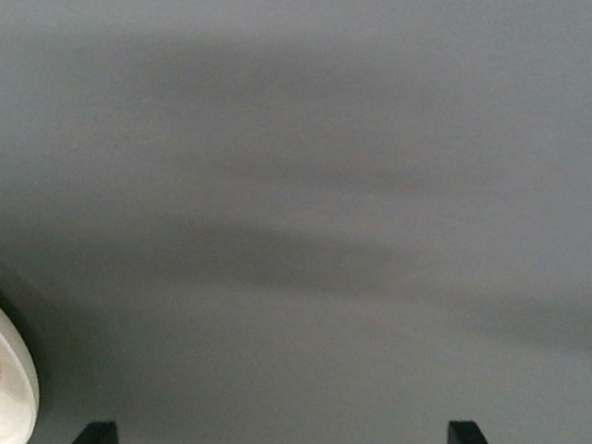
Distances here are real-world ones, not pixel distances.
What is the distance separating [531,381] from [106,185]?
0.840ft

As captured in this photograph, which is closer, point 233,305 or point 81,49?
point 81,49

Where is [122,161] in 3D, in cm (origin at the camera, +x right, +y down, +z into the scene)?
(-9.1, -3.2, 29.8)

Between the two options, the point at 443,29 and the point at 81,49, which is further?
the point at 81,49

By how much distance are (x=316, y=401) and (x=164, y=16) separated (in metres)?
0.233

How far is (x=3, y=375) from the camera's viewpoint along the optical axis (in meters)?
0.393

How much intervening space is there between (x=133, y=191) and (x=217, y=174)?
0.051 metres

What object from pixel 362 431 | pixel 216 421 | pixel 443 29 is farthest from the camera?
pixel 216 421

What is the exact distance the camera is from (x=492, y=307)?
0.285 metres

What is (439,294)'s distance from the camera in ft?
0.950

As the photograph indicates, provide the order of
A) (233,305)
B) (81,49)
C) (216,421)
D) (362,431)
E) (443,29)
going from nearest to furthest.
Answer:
(443,29), (81,49), (233,305), (362,431), (216,421)

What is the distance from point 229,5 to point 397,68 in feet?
0.257

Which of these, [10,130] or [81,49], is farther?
[10,130]

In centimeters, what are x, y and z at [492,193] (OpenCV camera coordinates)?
(9.1, -1.3, 25.8)

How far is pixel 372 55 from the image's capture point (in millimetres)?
244

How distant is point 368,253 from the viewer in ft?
0.945

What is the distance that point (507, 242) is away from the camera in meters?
0.268

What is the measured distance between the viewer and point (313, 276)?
303mm

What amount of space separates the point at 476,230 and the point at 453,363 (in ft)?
0.276

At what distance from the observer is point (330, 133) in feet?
0.867

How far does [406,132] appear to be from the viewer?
255mm

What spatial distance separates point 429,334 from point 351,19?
0.168 metres

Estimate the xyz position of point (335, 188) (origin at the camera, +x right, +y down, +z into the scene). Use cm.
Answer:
(1.9, -1.6, 27.6)
